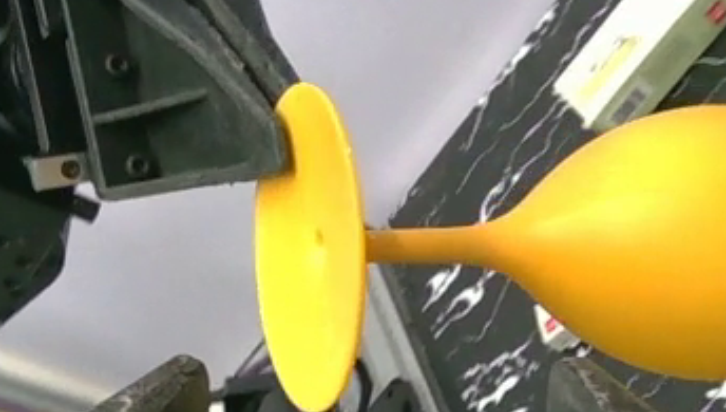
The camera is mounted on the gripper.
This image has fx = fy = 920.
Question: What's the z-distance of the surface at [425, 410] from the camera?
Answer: Approximately 62.7 cm.

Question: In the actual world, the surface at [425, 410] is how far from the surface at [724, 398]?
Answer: Approximately 23.8 cm.

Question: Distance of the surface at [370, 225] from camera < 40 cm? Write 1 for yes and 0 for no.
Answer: 0

